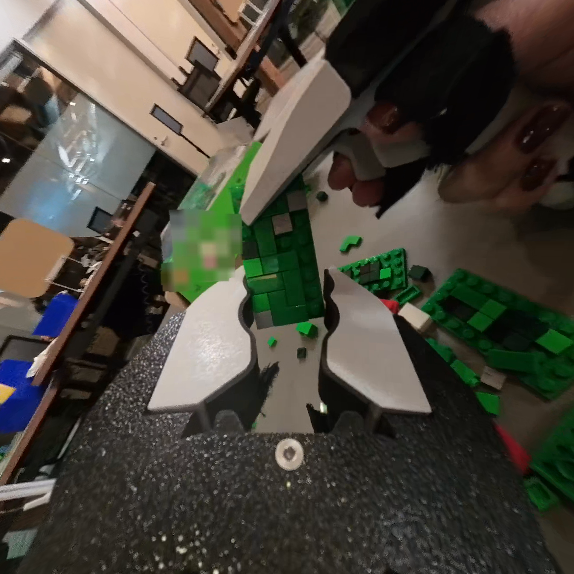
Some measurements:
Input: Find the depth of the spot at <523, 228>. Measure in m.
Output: Around 0.130 metres.
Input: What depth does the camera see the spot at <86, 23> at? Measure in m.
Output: Looks like 2.885 metres.
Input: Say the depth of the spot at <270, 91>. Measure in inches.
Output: Close to 119.7 inches.
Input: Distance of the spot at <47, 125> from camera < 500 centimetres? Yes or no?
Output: Yes
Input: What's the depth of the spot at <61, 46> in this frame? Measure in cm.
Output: I'd say 275.1 centimetres.
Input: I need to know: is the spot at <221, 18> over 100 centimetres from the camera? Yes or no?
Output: Yes
